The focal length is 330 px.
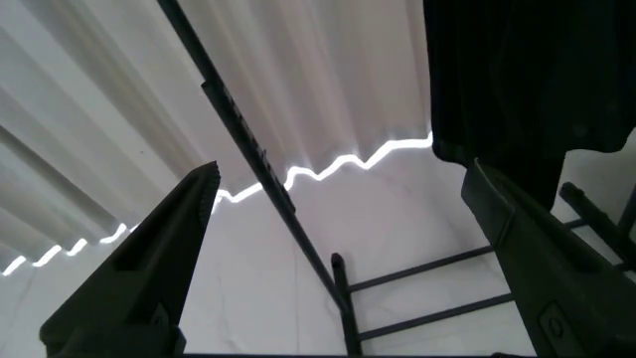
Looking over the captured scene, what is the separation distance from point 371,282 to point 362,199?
300 millimetres

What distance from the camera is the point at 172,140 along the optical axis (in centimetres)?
115.1

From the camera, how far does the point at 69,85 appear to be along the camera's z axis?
938mm

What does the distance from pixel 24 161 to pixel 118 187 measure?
294 millimetres

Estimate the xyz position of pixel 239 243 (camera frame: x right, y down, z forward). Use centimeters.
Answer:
(-26.9, 22.2, 116.1)

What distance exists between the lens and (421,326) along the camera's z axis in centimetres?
83.1

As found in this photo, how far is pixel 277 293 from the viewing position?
0.981 m

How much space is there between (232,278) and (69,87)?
0.766m

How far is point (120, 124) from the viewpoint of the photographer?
3.467ft

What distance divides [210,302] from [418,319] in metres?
0.646

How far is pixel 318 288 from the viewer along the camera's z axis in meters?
0.950

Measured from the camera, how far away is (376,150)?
1253mm

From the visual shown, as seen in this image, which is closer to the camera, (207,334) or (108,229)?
(207,334)

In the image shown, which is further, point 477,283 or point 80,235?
point 80,235

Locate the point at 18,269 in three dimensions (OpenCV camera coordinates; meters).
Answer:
(-1.347, 0.402, 1.454)

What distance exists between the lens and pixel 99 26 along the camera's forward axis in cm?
83.0

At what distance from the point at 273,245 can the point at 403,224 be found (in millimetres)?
441

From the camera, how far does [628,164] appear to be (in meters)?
0.934

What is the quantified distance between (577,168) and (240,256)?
1.117m

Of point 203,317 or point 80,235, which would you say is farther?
point 80,235

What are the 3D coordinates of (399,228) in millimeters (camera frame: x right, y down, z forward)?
(274, 151, 1038)
